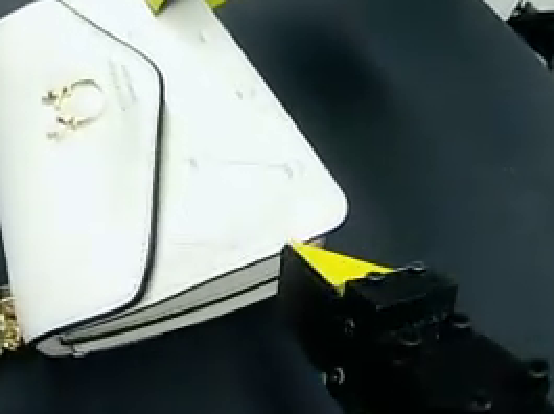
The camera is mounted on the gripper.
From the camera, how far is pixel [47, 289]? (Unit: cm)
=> 15 centimetres
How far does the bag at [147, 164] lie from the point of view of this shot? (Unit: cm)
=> 18 centimetres
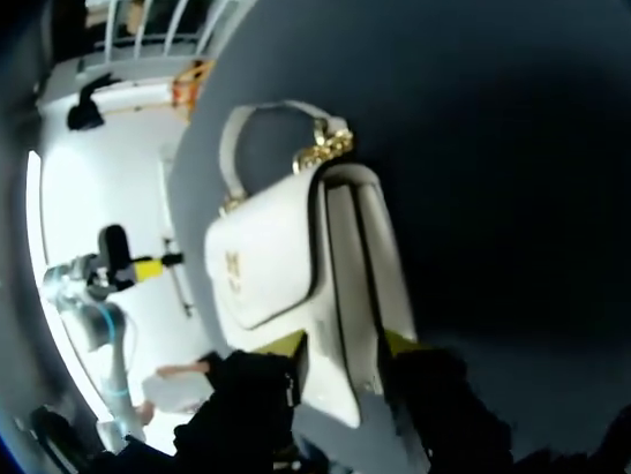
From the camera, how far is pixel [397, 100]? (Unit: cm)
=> 11 centimetres
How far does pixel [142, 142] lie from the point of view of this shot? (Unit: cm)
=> 214 centimetres
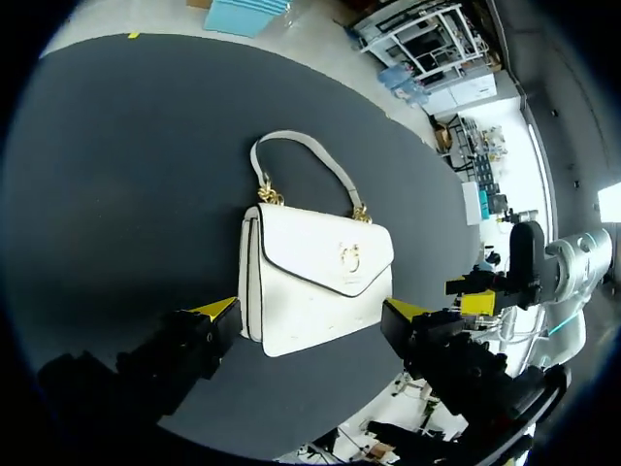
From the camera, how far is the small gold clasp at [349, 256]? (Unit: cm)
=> 22 centimetres
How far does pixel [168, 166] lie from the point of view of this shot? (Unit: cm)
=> 16 centimetres
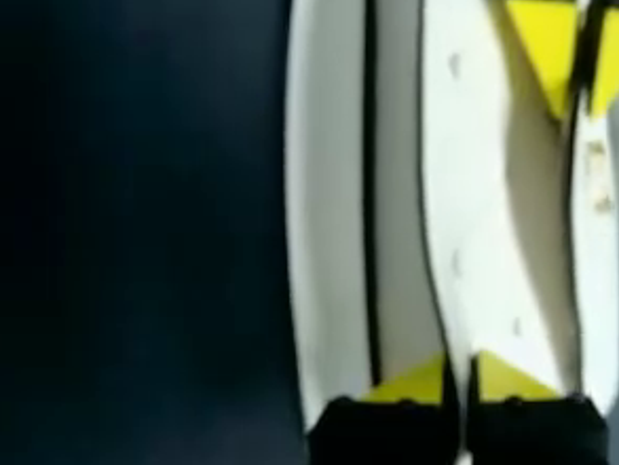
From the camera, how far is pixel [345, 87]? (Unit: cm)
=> 14 centimetres
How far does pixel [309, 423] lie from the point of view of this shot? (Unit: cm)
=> 13 centimetres
